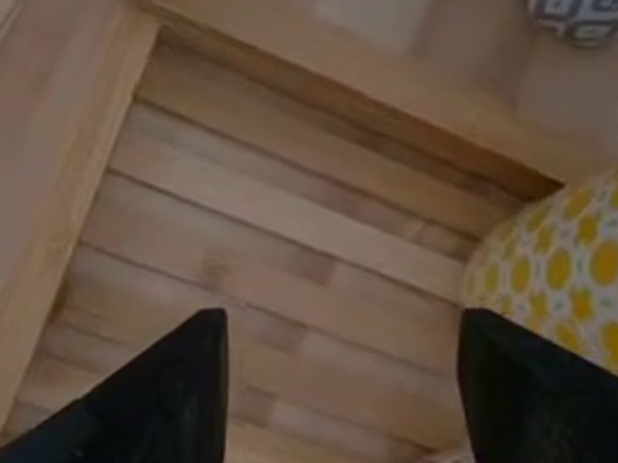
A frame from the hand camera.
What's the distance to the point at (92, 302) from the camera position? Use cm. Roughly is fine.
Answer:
25cm.
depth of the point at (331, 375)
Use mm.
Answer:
270mm.
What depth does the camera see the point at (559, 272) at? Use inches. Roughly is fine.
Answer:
8in.
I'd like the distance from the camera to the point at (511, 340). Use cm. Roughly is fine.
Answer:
9cm.
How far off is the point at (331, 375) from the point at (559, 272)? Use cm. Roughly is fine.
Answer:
9cm.
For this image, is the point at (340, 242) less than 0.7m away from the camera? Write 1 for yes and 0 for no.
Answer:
1
